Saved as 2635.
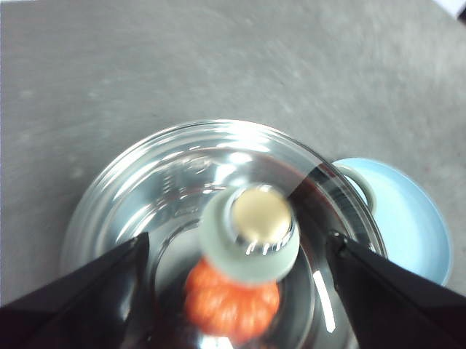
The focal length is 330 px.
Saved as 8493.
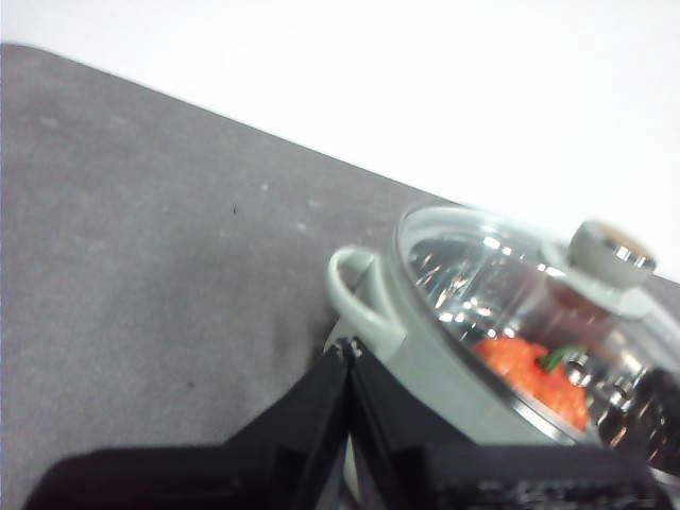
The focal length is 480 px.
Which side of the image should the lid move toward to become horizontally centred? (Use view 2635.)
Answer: Right
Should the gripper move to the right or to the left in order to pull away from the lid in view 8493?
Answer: Left
